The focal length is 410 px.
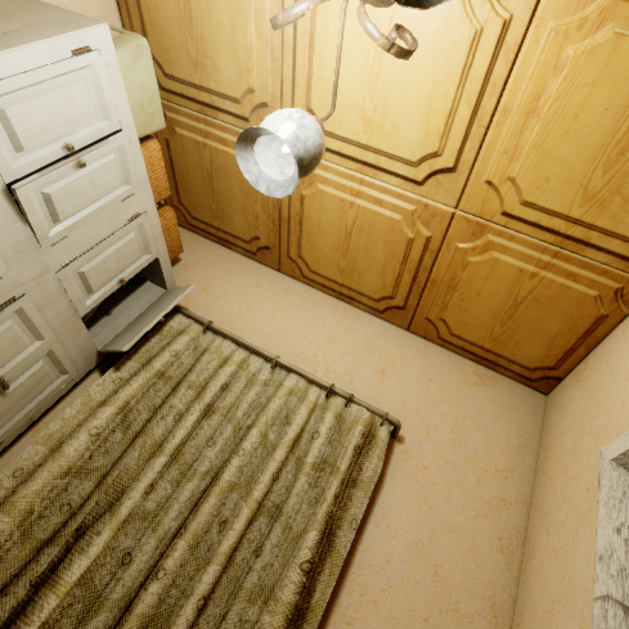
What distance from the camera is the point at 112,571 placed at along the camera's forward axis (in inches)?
58.0

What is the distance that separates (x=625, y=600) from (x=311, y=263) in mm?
1776

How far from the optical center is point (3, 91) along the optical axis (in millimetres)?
1122

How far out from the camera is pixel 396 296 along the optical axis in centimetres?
213

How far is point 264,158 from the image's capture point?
121 centimetres

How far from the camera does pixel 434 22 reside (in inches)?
47.4

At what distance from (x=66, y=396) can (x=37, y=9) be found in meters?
1.49

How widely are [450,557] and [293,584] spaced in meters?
0.63

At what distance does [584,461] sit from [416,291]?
971 mm

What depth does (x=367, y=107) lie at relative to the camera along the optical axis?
1.50m

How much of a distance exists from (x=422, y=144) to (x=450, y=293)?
740 millimetres

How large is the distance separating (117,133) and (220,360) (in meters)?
1.03

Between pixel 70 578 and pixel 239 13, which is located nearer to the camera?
pixel 70 578

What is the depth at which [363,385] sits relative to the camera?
6.74 ft

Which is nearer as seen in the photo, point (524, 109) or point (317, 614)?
point (524, 109)

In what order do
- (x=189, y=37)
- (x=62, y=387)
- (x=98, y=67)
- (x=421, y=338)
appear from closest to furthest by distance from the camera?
(x=98, y=67), (x=189, y=37), (x=62, y=387), (x=421, y=338)

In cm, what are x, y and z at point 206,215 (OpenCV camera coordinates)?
(-64, -60, 246)

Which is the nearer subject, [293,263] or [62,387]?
[62,387]

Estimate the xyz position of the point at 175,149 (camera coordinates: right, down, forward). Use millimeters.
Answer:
(-744, -897, 2199)

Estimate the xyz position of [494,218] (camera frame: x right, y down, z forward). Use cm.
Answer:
(71, -38, 156)

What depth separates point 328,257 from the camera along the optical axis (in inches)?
86.0

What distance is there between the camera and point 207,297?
2.33m

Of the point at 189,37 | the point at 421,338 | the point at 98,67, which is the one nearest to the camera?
the point at 98,67
